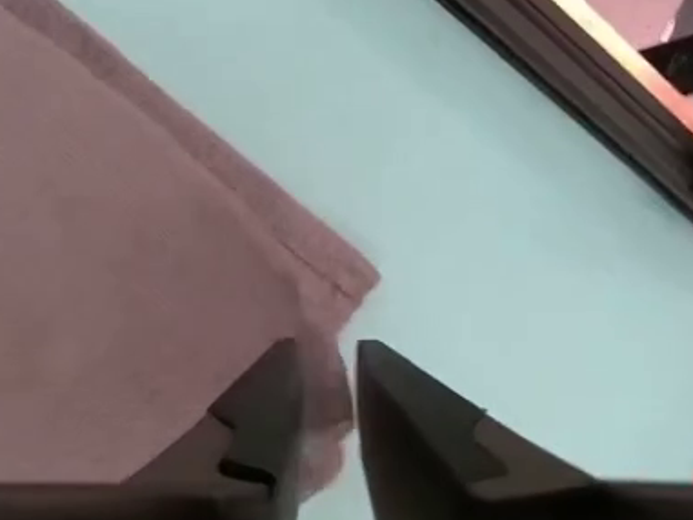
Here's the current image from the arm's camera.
Of the two, point 481,430 and point 541,151, which is closest to the camera?
Point 481,430.

From where this photo was taken, how far away is point 139,124?
Point 139,124 sits about 19.0 centimeters away.

distance camera point 404,219
Roughly 22.7 centimeters from the viewpoint.

Tell me the distance from the viewpoint to point 159,182.
The depth is 19.4 centimeters.

For this image, determine the depth of point 533,140.
Somewhere near 24.7 centimeters.

